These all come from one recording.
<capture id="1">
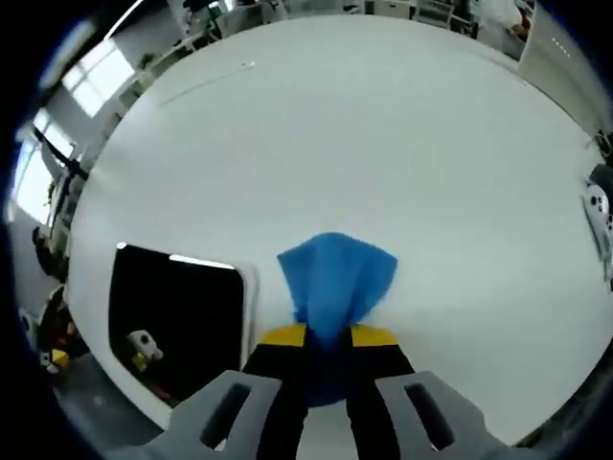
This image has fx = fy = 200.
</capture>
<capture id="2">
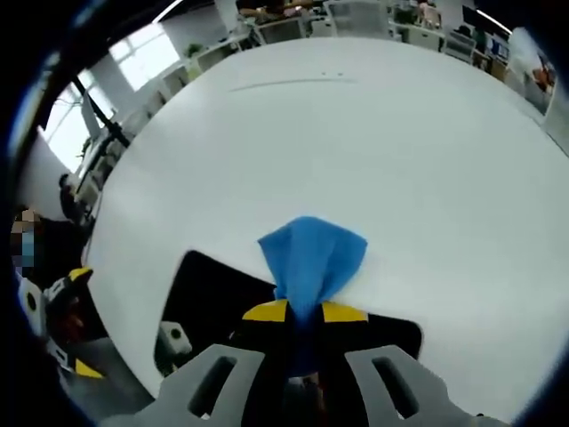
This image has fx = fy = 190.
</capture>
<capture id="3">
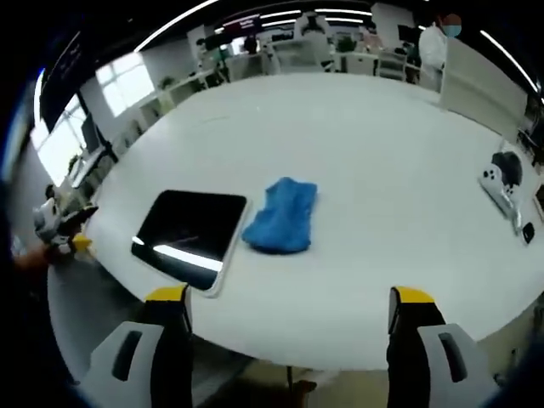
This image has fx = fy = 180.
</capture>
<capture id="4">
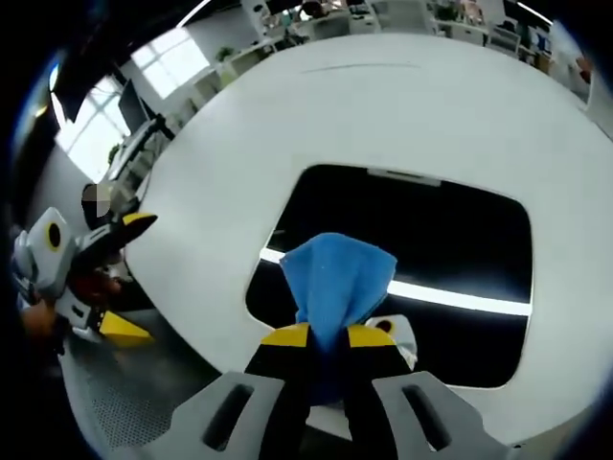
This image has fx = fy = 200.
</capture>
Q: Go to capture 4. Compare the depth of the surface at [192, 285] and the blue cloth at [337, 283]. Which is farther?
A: The surface at [192, 285].
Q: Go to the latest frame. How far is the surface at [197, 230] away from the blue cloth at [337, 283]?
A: 8.3 inches.
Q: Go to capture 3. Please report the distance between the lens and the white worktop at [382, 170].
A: 11.0 inches.
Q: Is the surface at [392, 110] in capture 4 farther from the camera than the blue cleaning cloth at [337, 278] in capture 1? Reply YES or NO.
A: YES.
